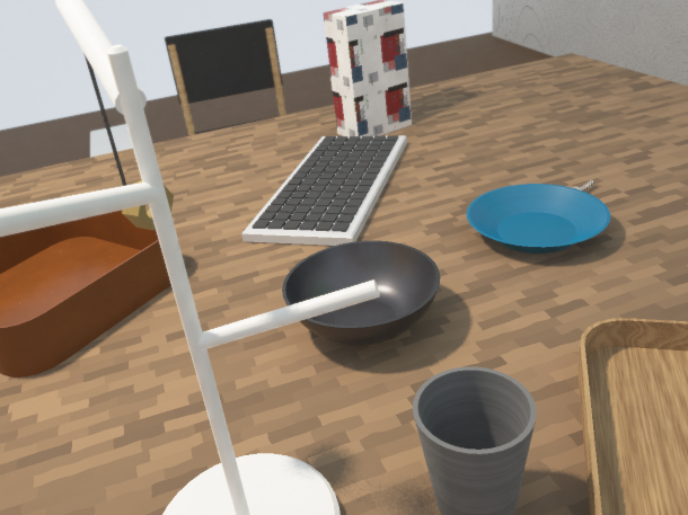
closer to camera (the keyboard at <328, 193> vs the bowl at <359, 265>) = the bowl
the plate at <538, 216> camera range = 702 millimeters
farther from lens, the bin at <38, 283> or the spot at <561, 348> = the bin at <38, 283>
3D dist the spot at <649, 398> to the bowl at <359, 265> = 269 millimeters
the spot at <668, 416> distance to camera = 447 millimeters
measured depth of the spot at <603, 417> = 452 millimeters
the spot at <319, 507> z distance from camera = 401 millimeters
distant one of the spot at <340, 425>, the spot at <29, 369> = the spot at <29, 369>
